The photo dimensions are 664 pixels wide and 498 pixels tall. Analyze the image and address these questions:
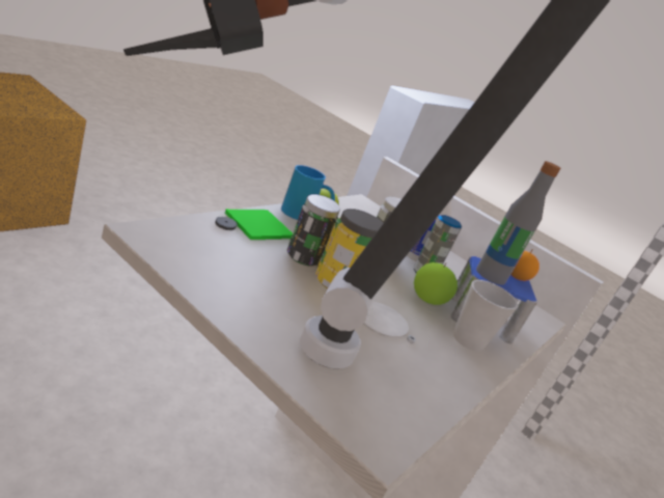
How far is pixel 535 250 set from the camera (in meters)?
1.301

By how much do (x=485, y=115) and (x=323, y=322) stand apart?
0.354m

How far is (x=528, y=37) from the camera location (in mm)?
608

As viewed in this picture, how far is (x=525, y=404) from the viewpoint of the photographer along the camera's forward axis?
254.5cm

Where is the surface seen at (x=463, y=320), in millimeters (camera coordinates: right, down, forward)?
(230, 124, 977)

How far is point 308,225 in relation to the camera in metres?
0.998

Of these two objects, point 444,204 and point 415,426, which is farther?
point 415,426

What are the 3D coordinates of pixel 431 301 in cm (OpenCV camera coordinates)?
(18.7, 9.9, 105.2)

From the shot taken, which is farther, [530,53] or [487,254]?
[487,254]

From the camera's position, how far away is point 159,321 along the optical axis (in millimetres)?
2140

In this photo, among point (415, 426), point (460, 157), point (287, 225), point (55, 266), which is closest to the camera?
point (460, 157)

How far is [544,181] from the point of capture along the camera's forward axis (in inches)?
37.58

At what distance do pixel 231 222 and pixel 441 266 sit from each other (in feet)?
1.339

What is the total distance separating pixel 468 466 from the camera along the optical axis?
1490 mm

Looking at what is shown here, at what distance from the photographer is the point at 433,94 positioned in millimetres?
2267

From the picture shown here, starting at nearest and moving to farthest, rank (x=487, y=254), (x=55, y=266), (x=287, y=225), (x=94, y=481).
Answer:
(x=487, y=254) → (x=287, y=225) → (x=94, y=481) → (x=55, y=266)

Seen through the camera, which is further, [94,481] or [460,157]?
[94,481]

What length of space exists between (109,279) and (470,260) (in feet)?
5.423

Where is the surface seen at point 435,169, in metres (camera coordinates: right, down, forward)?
(0.125, -0.096, 0.676)

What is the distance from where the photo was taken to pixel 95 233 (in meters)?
2.510

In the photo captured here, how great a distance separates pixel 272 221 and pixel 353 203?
343 millimetres

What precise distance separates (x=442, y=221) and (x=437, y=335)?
0.830 feet

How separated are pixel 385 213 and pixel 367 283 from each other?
0.404m
